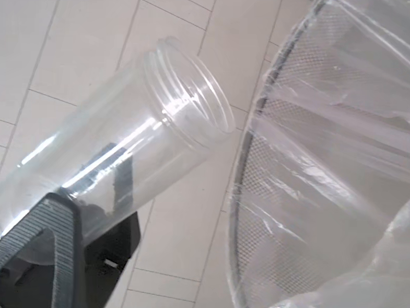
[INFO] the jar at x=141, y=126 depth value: 7.5 inches
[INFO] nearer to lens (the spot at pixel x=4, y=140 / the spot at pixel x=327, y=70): the spot at pixel x=327, y=70
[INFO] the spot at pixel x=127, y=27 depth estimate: 26.8 inches
